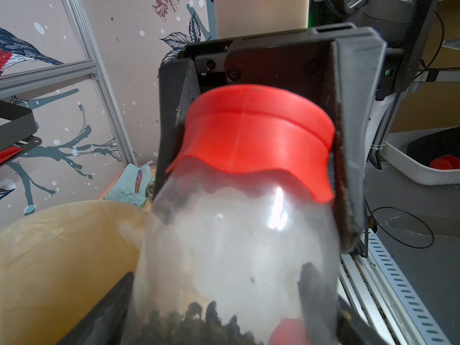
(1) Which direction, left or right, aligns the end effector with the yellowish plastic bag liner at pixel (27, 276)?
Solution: Left
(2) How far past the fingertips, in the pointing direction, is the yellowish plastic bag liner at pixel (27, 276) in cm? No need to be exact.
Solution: ~10 centimeters
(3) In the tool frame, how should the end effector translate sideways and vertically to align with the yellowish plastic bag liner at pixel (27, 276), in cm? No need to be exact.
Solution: 23 centimeters to the left, 13 centimeters down
